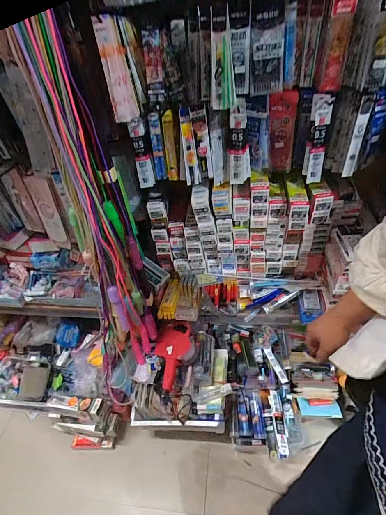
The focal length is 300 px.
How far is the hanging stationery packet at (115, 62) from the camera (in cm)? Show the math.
Endpoints: (103, 15), (129, 122)
Actual size ≈ 21.8 cm
Size in the image = √((129 - 103)² + (122 - 15)²) = 110 px
Depth = focal length × actual size / size in the image = 300 × 21.8 / 110 = 59.5 cm
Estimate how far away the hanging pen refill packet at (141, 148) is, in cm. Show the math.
Endpoints: (135, 118), (149, 188)
Actual size ≈ 18.3 cm
Size in the image = √((149 - 135)² + (188 - 118)²) = 71 px
Depth = focal length × actual size / size in the image = 300 × 18.3 / 71 = 77.3 cm
